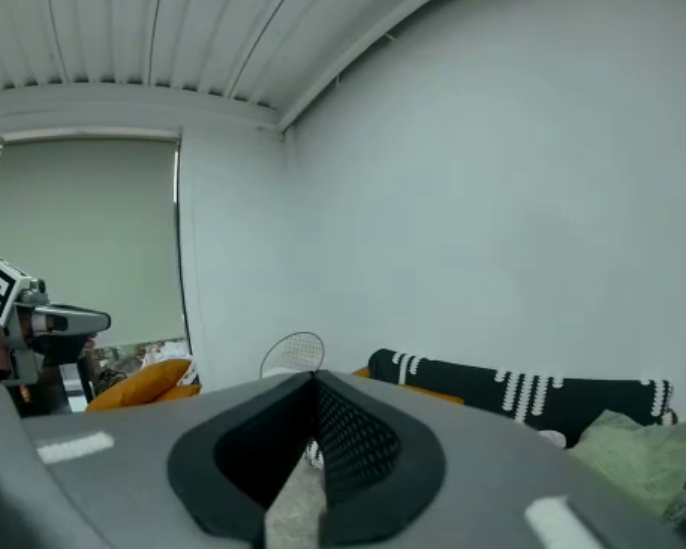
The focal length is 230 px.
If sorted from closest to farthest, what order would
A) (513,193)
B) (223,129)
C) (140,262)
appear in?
(513,193)
(140,262)
(223,129)

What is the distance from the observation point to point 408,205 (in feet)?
4.866

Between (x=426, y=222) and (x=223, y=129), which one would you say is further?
(x=223, y=129)

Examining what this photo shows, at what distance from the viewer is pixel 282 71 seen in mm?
1634

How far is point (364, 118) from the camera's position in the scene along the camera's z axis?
162.8 cm

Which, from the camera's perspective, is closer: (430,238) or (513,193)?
(513,193)

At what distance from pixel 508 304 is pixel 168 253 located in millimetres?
2701

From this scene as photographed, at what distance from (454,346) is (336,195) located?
1505 mm

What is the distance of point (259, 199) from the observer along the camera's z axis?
2.153 m

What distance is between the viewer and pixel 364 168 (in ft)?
5.562

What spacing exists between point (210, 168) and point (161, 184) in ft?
1.814

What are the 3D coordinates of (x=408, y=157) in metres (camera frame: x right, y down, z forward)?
(0.459, -0.791, 1.428)

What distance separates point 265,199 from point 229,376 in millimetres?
1809

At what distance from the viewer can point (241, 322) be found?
1.996 metres

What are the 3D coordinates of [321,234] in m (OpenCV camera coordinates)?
(-0.204, -0.386, 2.118)

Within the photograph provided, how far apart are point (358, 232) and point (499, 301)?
110.9 cm

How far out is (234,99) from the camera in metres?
1.857

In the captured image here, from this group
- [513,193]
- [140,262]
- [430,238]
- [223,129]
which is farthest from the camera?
[223,129]

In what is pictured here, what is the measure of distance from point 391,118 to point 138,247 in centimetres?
247.6

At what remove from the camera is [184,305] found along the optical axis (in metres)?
1.781

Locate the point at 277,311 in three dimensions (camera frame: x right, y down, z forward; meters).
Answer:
(-0.658, 0.386, 2.225)

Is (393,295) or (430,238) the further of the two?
(393,295)

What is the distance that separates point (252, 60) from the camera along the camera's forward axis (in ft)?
4.678
